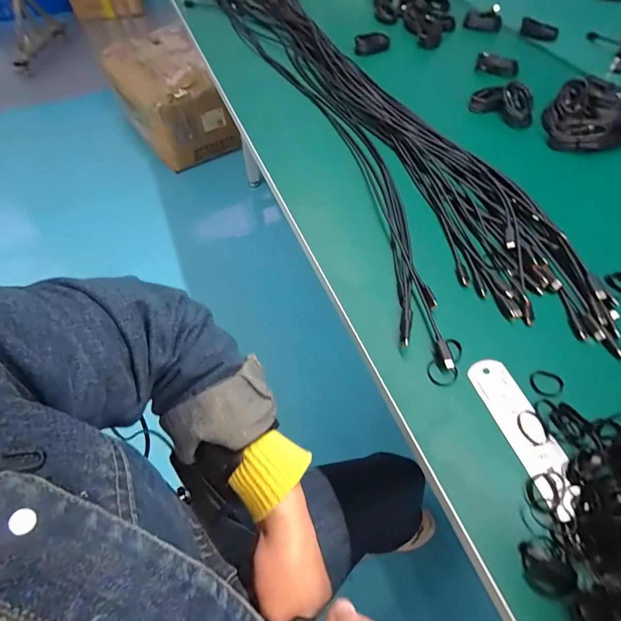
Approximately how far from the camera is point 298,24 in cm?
81.8

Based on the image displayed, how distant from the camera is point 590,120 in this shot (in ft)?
1.86

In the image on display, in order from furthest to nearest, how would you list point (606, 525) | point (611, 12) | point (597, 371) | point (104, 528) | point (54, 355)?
point (611, 12)
point (597, 371)
point (606, 525)
point (54, 355)
point (104, 528)

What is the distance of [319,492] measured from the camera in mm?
479

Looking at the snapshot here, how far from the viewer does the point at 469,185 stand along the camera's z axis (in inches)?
20.07

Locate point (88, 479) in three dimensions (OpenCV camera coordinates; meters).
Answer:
(-0.098, 0.074, 0.169)

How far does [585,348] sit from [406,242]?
8.32 inches

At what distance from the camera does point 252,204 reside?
2.01 m

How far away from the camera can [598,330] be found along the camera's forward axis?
15.09 inches

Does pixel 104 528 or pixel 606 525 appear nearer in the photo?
pixel 104 528

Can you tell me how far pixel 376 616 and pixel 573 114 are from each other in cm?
104.7

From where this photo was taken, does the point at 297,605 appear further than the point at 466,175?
No

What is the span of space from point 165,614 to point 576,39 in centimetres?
110.3

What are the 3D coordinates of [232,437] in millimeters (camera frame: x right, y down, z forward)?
(-59, 96, 292)

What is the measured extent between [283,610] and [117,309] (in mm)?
248

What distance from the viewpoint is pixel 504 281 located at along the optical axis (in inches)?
16.33

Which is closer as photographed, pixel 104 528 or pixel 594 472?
pixel 104 528

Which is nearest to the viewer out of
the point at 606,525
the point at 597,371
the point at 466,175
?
the point at 606,525

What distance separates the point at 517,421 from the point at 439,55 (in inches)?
30.02

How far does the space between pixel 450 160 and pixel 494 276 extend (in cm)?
21.3

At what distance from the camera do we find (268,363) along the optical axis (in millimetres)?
1657

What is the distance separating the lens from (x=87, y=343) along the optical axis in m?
0.23

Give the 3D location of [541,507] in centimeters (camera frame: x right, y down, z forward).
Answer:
(17.6, 15.0, 29.3)
